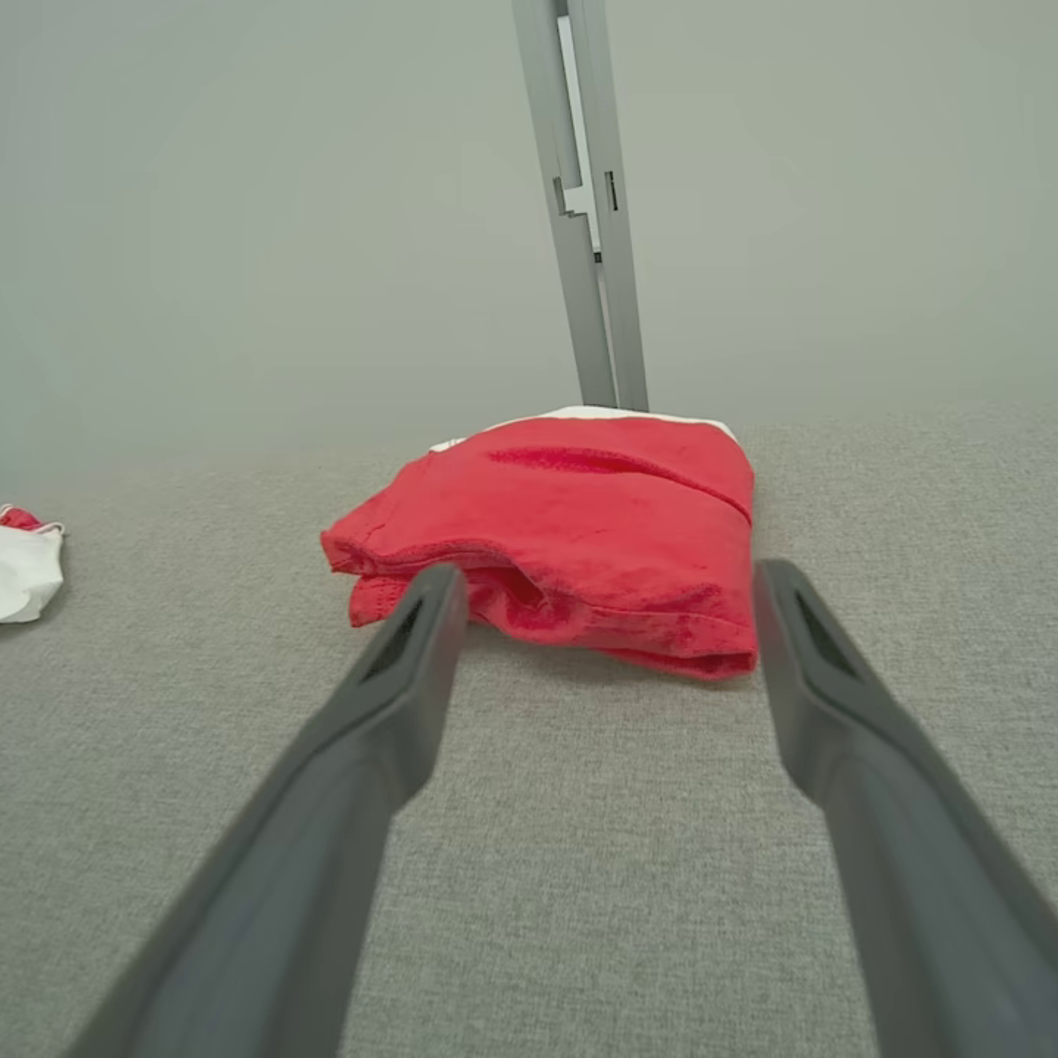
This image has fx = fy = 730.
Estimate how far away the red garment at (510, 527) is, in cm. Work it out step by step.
Actual size ≈ 16.2 cm
Edges: (354, 510), (750, 555)
Size in pixels = √((750 − 354)² + (555 − 510)²) = 399 px
Distance from the camera = focal length × actual size / size in pixels = 730 × 16.2 / 399 = 29.6 cm
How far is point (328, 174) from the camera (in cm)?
74.7
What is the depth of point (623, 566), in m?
0.258
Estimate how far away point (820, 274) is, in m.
0.695
